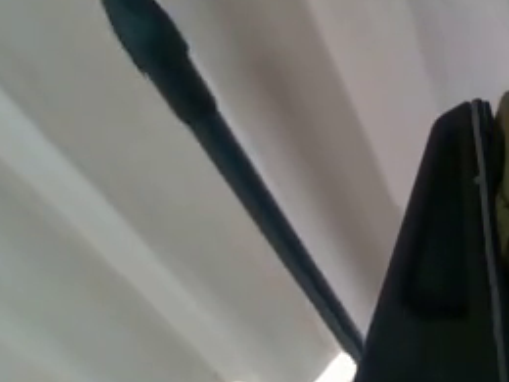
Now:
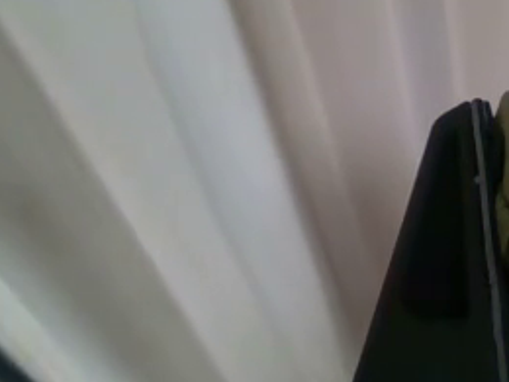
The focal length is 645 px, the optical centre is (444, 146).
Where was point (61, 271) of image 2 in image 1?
[299, 146]
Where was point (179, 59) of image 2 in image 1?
out of view
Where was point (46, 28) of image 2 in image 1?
out of view
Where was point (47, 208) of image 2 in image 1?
[290, 81]
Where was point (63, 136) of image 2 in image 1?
[306, 10]
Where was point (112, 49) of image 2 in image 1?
out of view
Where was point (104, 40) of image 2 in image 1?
out of view
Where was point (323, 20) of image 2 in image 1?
out of view
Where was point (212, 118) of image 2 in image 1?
out of view
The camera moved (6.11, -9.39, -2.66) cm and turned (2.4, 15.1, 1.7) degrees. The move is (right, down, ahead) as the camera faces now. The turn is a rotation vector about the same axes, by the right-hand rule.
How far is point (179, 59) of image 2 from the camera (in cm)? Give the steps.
Same point in image 1: out of view, so can't triangulate
Depth ≈ 50.1 cm
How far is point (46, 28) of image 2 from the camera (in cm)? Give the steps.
Same point in image 1: out of view, so can't triangulate
Depth ≈ 54.4 cm
